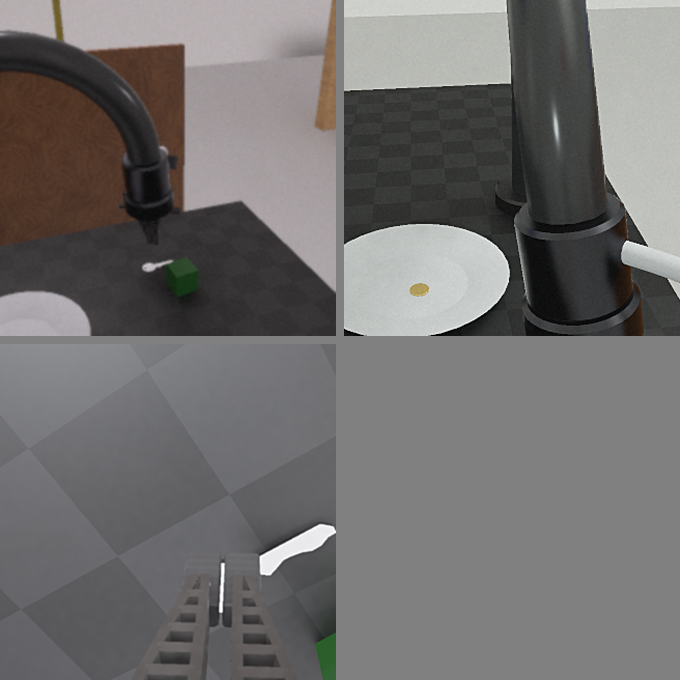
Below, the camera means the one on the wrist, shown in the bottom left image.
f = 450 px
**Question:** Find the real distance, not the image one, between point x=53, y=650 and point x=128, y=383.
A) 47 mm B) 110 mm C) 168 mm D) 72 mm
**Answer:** B

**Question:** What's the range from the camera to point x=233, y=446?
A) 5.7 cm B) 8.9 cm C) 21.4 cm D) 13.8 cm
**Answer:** D

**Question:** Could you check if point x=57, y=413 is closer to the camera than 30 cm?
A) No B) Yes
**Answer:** B

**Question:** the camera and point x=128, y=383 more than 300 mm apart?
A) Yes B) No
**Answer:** B

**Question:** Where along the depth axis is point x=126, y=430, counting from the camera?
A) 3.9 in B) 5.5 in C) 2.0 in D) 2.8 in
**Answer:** B

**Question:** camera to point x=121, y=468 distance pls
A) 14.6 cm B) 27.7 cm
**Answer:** A

